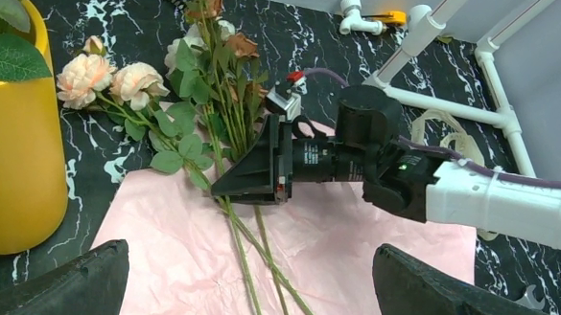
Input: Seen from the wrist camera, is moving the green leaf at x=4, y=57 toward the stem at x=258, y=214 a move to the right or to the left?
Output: Right.
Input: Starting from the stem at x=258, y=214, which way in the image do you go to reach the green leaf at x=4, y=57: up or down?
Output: Up.
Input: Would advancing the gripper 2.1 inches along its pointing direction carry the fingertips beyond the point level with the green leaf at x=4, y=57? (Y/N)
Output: N.
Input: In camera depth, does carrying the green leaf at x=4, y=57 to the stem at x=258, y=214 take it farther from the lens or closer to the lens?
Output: Farther.
